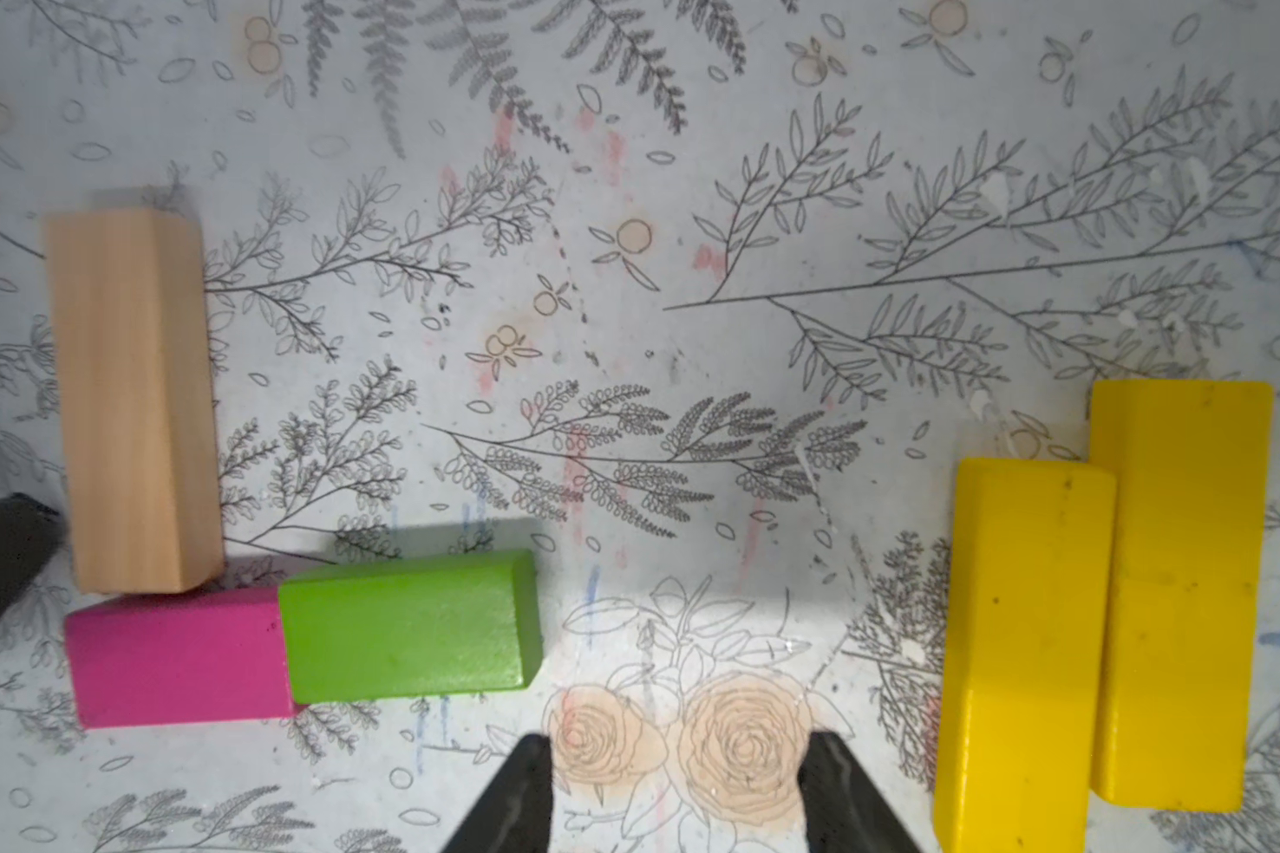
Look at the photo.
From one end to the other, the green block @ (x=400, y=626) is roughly 6.3 cm.
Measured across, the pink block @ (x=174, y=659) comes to 3.0 cm.
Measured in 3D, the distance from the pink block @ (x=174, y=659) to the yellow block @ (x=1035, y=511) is 21.2 cm.
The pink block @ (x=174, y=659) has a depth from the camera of 14.8 cm.
